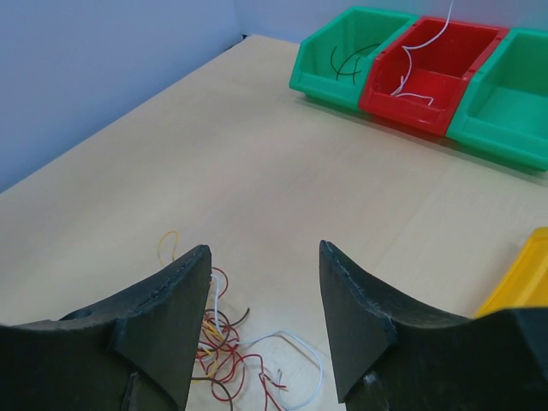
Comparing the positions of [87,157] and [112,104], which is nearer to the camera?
[87,157]

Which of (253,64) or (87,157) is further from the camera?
(253,64)

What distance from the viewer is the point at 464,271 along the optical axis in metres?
0.32

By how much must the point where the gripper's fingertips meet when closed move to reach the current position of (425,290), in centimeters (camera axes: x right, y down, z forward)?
(14.4, 5.8, 16.3)

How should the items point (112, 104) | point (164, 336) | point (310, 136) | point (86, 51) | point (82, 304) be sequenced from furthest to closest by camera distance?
point (112, 104) > point (86, 51) > point (310, 136) > point (82, 304) > point (164, 336)

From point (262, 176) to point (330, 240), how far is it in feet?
0.44

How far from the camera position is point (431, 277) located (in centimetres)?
31.9

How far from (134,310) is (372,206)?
339 mm

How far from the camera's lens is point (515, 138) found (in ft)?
1.18

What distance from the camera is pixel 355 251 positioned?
1.149 ft

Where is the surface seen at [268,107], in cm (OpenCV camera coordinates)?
(-1.2, -16.2, 54.5)

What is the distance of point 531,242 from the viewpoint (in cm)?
29.2

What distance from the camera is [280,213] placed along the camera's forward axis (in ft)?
1.31

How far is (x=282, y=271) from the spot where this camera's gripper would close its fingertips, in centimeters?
20.5

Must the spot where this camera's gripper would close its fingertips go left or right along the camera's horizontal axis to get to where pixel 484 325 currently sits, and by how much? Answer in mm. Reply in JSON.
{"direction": "right", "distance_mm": 28}

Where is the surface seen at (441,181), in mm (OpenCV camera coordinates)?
(193, -31, 393)

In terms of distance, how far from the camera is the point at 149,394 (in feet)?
0.25

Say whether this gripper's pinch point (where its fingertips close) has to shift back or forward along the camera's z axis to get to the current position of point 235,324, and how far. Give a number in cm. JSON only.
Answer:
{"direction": "forward", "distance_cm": 16.9}

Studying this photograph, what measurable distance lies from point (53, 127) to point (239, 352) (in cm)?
50.7

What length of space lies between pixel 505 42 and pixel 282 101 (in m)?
0.31

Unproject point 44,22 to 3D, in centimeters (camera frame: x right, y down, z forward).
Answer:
(-34.4, -27.6, 49.9)

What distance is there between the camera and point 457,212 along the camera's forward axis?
0.36 metres

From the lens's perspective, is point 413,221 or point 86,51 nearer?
point 413,221

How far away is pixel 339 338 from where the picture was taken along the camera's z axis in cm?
10.0

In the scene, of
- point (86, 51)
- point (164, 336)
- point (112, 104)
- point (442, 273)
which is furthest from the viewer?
point (112, 104)

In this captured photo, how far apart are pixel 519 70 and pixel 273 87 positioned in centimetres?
35.8

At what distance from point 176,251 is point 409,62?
43.1 cm
